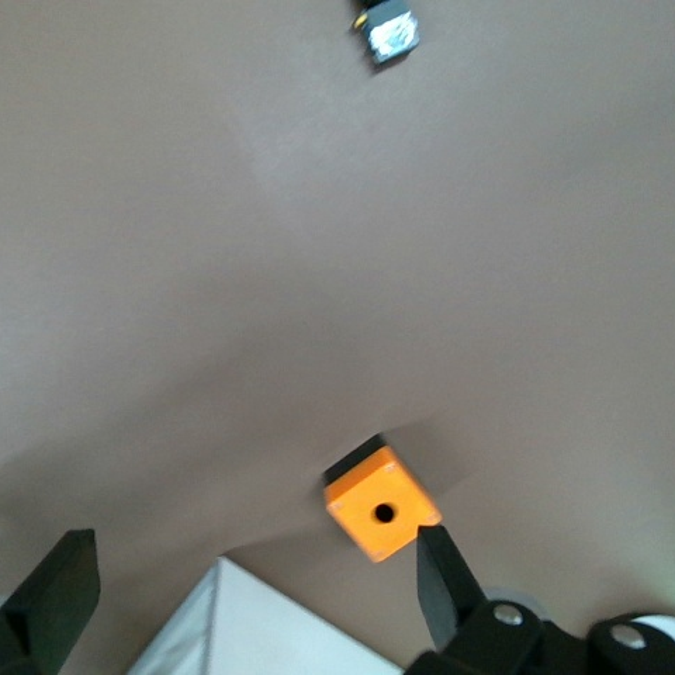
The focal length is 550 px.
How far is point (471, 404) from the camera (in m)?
0.54
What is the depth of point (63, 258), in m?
0.49
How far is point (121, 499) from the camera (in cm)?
55.3
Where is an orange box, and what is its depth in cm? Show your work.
Location: (376, 499)
Edge pixels: (343, 458), (408, 541)
Apparent size = sqrt((408 - 343)^2 + (541 - 458)^2) = 105 px
Physical size: about 9.7 cm
Distance = focal length * physical size / apparent size = 550 * 9.7 / 105 = 50.8 cm
